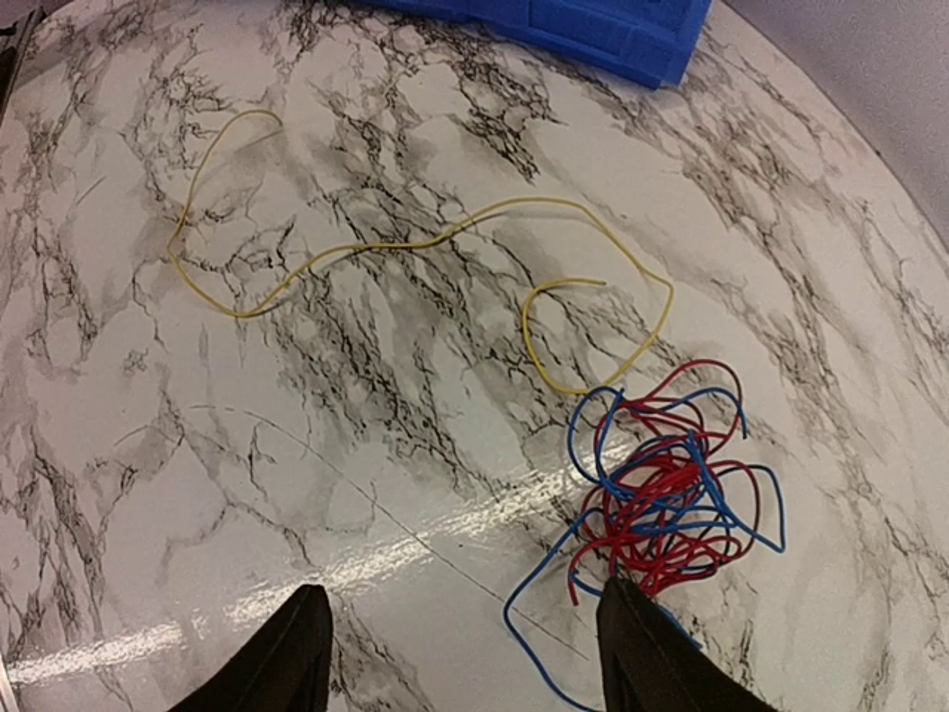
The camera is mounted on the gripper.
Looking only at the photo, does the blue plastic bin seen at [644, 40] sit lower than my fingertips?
No.
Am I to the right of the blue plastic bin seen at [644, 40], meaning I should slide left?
No.
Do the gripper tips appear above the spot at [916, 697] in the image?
Yes.
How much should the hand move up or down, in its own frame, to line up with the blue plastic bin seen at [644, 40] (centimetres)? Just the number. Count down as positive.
-14.6
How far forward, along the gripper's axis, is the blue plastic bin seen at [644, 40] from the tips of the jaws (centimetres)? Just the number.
26.2
